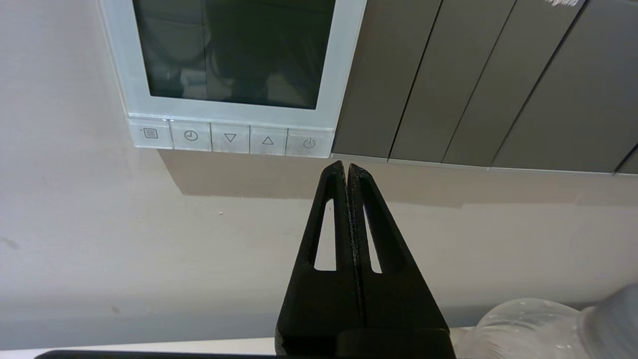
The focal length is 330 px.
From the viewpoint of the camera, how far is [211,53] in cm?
11.7

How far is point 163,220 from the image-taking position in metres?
0.192

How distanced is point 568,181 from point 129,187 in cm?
26.5

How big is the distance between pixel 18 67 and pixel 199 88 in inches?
2.87

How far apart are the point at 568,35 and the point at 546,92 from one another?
0.081ft

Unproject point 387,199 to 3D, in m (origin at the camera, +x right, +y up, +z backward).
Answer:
(0.041, -0.009, -0.200)

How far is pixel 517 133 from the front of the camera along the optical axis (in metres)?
0.160

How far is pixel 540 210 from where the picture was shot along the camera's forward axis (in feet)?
0.739

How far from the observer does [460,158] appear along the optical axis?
16.6 centimetres

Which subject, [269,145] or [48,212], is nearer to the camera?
[269,145]

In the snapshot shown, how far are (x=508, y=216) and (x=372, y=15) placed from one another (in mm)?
178

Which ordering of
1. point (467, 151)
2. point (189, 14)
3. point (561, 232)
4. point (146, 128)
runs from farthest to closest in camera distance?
point (561, 232)
point (467, 151)
point (146, 128)
point (189, 14)

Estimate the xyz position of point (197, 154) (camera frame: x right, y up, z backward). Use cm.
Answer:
(-6.2, 1.5, -16.3)

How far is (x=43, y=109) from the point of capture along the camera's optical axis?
5.48 inches

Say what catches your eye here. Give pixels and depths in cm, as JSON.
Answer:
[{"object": "power key", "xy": [309, 143], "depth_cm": 14.7}, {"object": "panel", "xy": [338, 65], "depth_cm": 12.5}]

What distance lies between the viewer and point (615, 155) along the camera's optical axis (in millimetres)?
180

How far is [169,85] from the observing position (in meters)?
0.123

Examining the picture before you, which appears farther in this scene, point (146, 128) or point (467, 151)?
point (467, 151)
